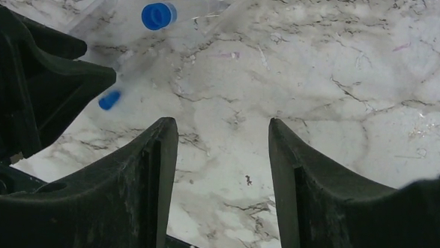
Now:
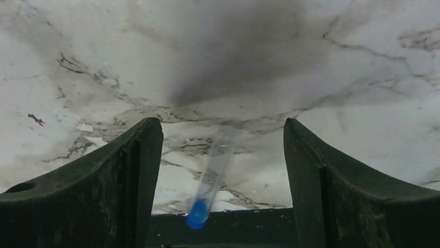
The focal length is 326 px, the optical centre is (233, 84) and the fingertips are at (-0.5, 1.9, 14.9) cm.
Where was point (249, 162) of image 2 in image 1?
out of view
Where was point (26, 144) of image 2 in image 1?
[225, 189]
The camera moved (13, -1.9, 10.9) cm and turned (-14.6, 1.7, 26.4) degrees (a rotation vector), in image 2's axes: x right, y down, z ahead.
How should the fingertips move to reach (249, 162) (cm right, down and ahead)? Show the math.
In image 1: out of view, so can't triangulate
Estimated depth ≈ 18.6 cm
Right of the camera = (x - centre x) * depth / focal length = (249 - 233) * 18.6 / 326 = 0.9 cm
Down from the camera = (y - centre y) * depth / focal length = (162 - 84) * 18.6 / 326 = 4.5 cm
From the fingertips = (right, down, depth) - fingertips = (0.9, 4.5, 18.6) - (-0.5, 1.9, 14.9) = (1.4, 2.6, 3.7) cm
Is that point where the fingertips would close? no
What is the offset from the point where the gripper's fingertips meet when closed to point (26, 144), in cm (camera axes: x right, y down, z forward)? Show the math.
In image 1: (225, 189)
Lens distortion: small
Corrected for the turn = (225, 189) rotated by (14.6, -1.7, -26.4) degrees = (243, 100)
Disparity in x = 243 - 26 = 217 px
Pixels from centre = 243 - 233 = 10 px
Depth = (focal length * move right - pixels from centre * move ahead) / disparity = (326 * 13 - 10 * 10.9) / 217 = (4238 - 109) / 217 = 4129 / 217 = 19.0 cm
Right of the camera = (x - centre x) * depth / focal length = (26 - 233) * 19.0 / 326 = -12.1 cm
Down from the camera = (y - centre y) * depth / focal length = (144 - 84) * 19.0 / 326 = 3.5 cm
From the fingertips = (right, down, depth) - fingertips = (-12.1, 3.5, 19.0) - (-0.5, 1.9, 14.9) = (-11.6, 1.6, 4.1) cm
Is that point where the fingertips would close? no
